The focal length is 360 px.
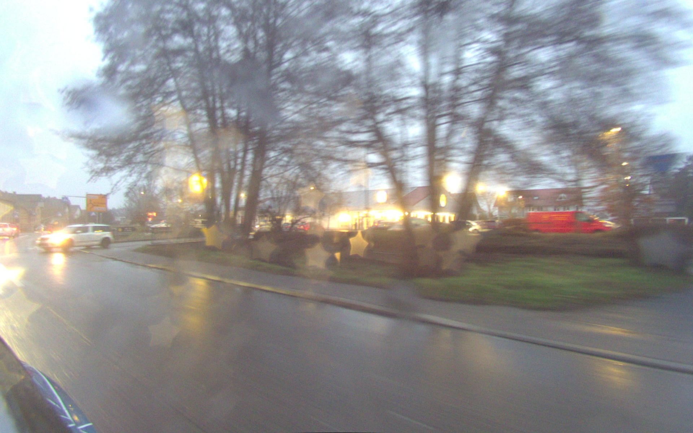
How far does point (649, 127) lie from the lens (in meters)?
8.74

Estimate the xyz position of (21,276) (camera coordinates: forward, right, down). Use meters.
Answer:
(10.69, -9.49, 1.78)

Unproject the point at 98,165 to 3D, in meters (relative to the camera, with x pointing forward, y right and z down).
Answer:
(17.38, -11.72, -2.31)

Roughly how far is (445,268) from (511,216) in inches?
390

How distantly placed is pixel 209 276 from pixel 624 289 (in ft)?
32.3

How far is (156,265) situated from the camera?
1350cm

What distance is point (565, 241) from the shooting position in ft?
39.6

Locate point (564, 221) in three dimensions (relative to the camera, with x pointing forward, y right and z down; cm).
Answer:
(2367, 1467, 42)

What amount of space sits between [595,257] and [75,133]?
1734 centimetres

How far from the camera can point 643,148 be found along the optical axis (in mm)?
9008

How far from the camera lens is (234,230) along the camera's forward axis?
18650 millimetres

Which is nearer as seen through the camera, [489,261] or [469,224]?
[469,224]

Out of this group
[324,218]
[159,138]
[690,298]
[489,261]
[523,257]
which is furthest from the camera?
[324,218]

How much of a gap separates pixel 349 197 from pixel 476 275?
52.1ft

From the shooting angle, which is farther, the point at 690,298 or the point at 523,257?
the point at 523,257

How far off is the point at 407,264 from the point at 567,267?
15.2ft

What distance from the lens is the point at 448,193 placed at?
1046 cm

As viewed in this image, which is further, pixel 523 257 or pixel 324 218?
pixel 324 218

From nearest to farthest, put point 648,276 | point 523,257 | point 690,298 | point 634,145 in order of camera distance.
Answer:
point 690,298 < point 648,276 < point 634,145 < point 523,257

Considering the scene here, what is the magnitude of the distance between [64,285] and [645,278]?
13.3 m

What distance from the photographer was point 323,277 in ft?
48.4

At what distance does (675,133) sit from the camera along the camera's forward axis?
8.51 meters

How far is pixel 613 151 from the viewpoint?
7673 millimetres
